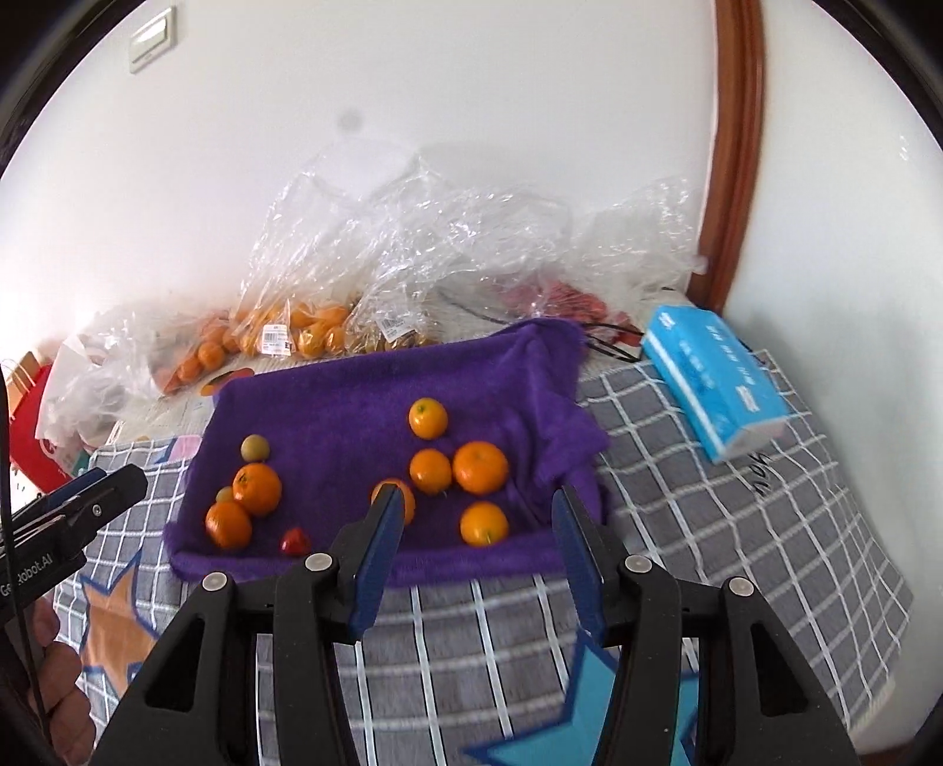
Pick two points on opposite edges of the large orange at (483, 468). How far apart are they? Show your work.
Real size ≈ 4.0 cm
Endpoints: (452, 468), (508, 468)
Apparent size = 508 − 452 = 56 px
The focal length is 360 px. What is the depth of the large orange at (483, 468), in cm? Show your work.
Depth = focal length × real size ÷ apparent size = 360 × 4.0 ÷ 56 = 25.7 cm
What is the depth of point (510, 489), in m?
0.27
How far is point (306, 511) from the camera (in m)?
0.26
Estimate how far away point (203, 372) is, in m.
0.40
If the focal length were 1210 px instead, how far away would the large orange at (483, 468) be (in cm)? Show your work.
Depth = focal length × real size ÷ apparent size = 1210 × 4.0 ÷ 56 = 86.4 cm
